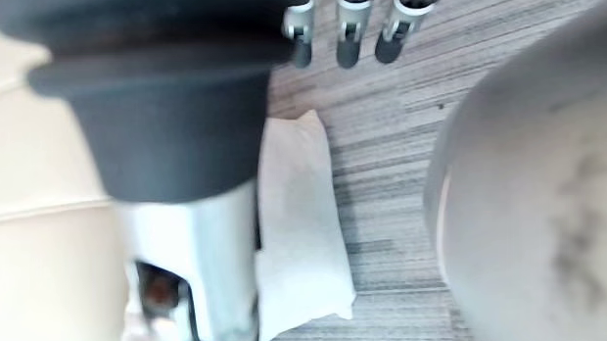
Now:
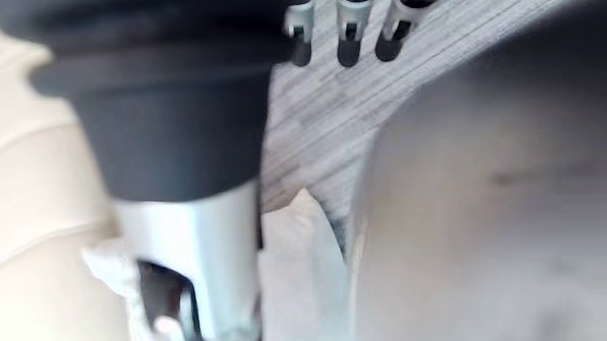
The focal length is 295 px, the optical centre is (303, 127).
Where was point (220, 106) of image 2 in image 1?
on the gripper
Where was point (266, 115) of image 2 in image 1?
on the gripper
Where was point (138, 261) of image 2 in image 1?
on the gripper
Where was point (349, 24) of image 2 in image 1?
on the gripper
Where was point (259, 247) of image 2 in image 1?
on the gripper
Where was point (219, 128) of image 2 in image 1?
on the gripper
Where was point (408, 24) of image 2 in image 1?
on the gripper
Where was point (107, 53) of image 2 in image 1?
on the gripper
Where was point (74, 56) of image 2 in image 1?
on the gripper
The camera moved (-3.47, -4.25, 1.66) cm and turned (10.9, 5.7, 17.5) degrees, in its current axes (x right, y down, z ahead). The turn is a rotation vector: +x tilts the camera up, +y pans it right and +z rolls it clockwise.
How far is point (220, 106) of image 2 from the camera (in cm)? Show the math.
In image 1: it moves with the camera, so can't triangulate
Estimated depth ≈ 6.5 cm
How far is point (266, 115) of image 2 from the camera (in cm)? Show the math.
In image 1: it moves with the camera, so can't triangulate
Estimated depth ≈ 7.9 cm
